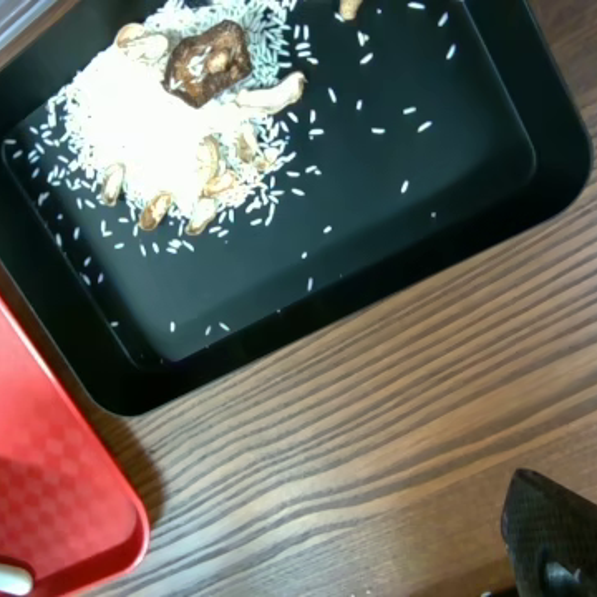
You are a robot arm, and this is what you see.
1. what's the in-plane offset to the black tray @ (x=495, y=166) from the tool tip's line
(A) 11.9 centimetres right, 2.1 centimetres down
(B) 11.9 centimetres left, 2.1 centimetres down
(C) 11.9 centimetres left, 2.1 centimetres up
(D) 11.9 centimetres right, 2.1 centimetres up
(D)
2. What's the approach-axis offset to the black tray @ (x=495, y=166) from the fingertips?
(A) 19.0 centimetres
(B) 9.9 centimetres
(A)
